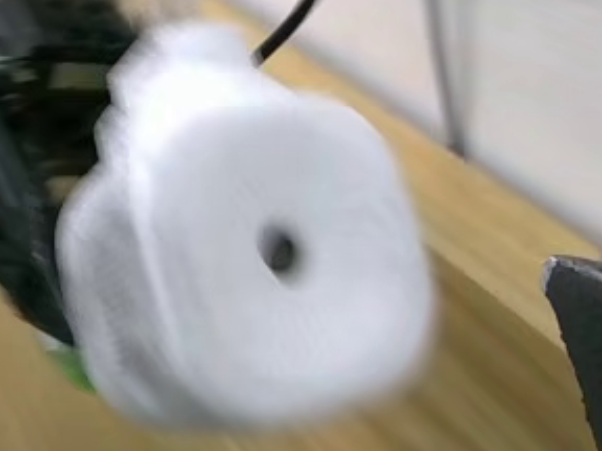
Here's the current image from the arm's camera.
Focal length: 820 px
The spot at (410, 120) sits 48 centimeters from the camera.
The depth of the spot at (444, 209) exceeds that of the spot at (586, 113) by 7 centimeters.
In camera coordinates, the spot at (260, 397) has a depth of 13 centimeters.
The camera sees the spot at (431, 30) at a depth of 42 centimeters.
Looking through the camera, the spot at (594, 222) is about 40 centimeters away.
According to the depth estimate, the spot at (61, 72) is 20 centimeters from the camera.
